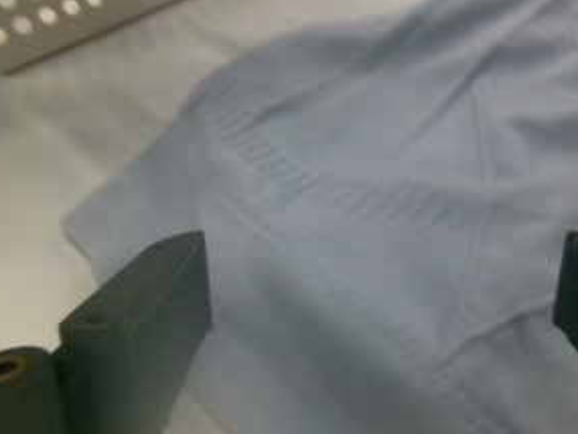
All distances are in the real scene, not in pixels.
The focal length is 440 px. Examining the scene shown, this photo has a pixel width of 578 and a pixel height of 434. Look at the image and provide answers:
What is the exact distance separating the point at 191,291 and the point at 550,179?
0.12 metres

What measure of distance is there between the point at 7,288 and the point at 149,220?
0.06 m

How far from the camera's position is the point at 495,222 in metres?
0.13

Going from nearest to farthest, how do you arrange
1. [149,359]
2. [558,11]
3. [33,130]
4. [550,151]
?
[149,359]
[550,151]
[558,11]
[33,130]

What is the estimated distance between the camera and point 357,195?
14.7 cm

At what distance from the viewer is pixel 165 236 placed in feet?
0.62

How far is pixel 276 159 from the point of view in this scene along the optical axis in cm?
16.7

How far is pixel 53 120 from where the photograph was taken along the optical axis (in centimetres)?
25.8

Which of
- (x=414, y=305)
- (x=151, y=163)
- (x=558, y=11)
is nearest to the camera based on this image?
(x=414, y=305)

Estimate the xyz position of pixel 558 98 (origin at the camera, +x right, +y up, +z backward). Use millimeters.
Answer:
(100, 44, -154)

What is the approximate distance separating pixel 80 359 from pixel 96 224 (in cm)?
14.9

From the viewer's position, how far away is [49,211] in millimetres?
214

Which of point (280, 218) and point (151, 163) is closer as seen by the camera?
point (280, 218)

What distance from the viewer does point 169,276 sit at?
8.0cm

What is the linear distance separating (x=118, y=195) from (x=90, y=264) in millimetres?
37

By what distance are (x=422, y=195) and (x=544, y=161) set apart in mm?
48

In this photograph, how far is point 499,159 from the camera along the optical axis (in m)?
0.15

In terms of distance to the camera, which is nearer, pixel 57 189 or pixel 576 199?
pixel 576 199

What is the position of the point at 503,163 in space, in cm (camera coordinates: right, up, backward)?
(7.5, 1.9, -14.5)

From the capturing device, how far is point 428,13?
189 mm

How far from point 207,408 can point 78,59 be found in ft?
0.81

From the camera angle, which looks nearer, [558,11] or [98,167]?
[558,11]

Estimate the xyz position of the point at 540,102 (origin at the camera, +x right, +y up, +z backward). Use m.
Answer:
(0.093, 0.043, -0.154)
